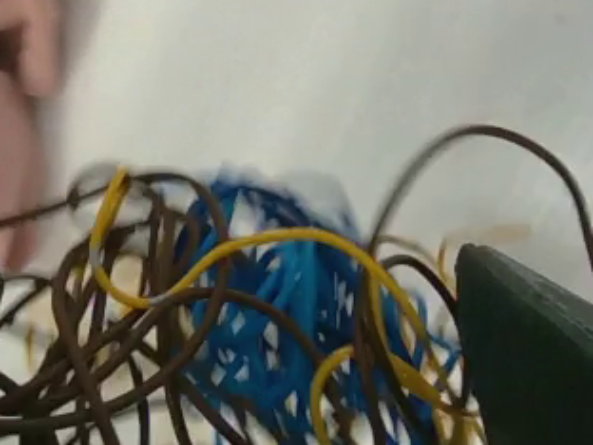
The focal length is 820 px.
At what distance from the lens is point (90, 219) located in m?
0.334

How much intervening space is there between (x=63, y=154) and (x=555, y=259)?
0.687 ft

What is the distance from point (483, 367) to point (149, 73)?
8.66 inches

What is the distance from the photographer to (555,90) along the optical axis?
23.4cm

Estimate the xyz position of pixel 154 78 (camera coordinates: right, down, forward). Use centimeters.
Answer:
(-5.6, -5.7, 31.9)

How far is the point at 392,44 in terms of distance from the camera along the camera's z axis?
0.863 ft

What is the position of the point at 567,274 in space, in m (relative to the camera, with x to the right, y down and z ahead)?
(0.073, 0.014, 0.230)

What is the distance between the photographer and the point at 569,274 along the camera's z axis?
0.754 feet

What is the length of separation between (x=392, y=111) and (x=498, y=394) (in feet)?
0.475

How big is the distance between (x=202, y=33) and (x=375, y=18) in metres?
0.074

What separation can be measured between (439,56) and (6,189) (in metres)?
0.183

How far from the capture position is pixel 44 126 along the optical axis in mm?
355

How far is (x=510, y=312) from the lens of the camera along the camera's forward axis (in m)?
0.125

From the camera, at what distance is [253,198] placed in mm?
287

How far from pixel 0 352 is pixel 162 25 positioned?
0.535ft

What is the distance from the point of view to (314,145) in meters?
0.277

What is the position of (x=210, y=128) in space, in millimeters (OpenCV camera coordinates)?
(-33, -35, 302)

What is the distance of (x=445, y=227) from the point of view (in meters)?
0.250
